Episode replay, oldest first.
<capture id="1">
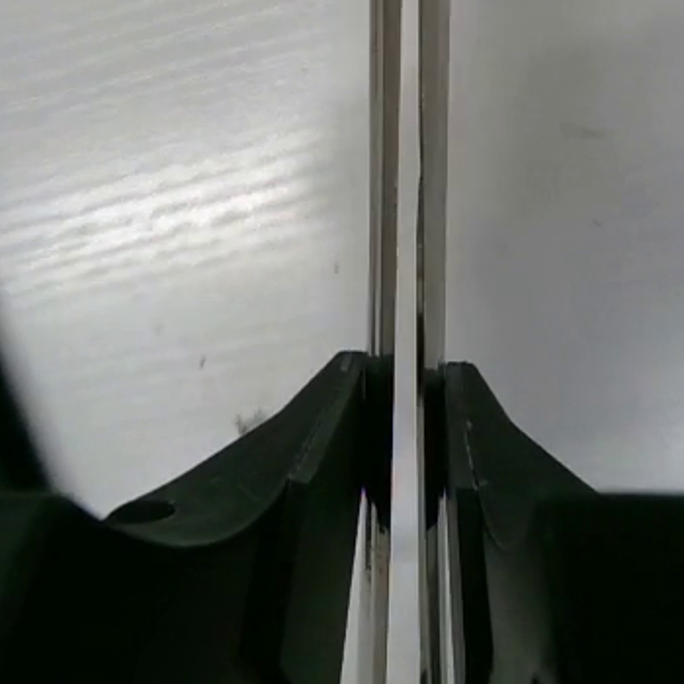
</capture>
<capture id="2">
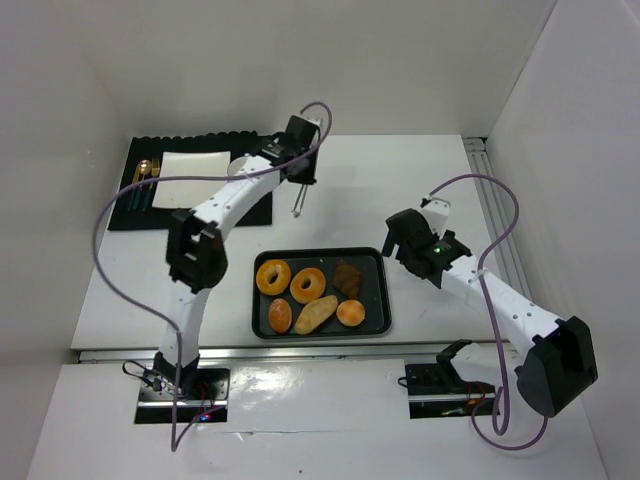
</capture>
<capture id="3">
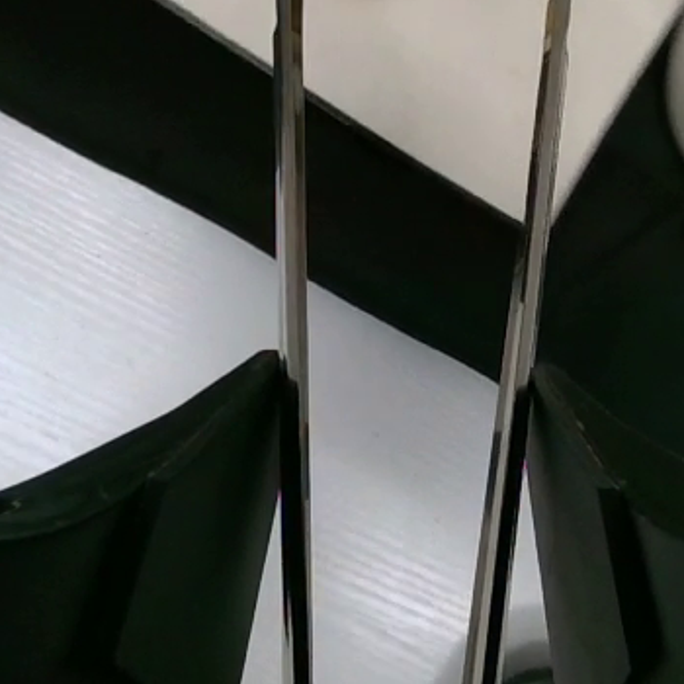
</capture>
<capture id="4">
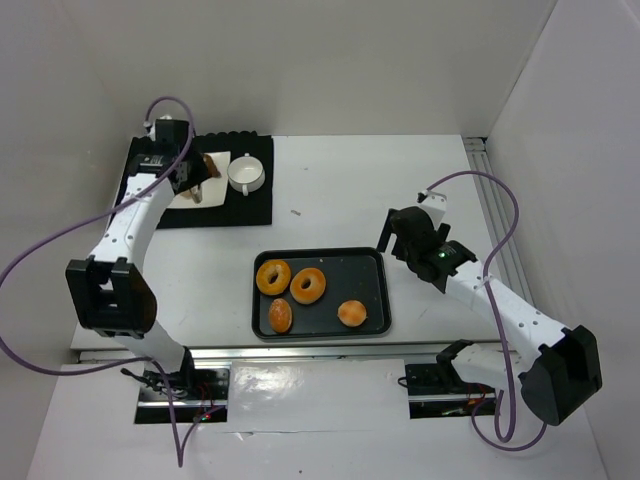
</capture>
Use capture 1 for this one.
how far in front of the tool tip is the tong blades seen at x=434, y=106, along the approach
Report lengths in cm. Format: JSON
{"result_cm": 7.1}
